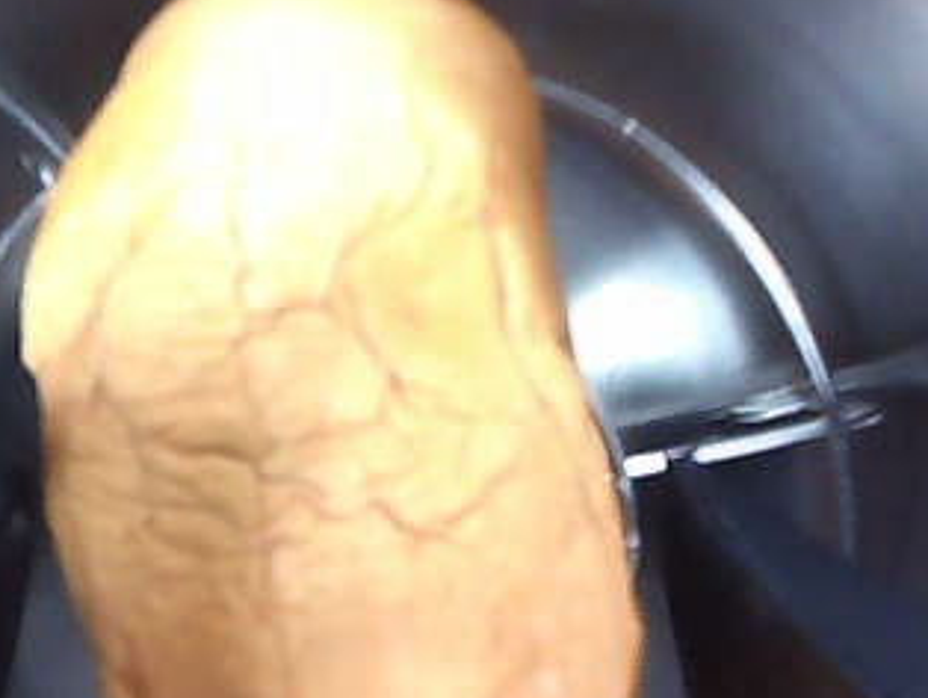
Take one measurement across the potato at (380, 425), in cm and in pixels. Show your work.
Physical span ≈ 4.5 cm
Edge pixels: (44, 495), (582, 384)
Span in pixels = √((582 - 44)² + (495 - 384)²) = 549 px
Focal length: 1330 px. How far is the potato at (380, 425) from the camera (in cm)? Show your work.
Distance from the camera = focal length × physical span / span in pixels = 1330 × 4.5 / 549 = 10.9 cm
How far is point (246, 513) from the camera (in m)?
0.10
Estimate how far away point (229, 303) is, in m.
0.10
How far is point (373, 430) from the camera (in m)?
0.10
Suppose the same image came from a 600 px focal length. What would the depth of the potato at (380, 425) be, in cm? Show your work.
Distance from the camera = focal length × physical span / span in pixels = 600 × 4.5 / 549 = 4.9 cm
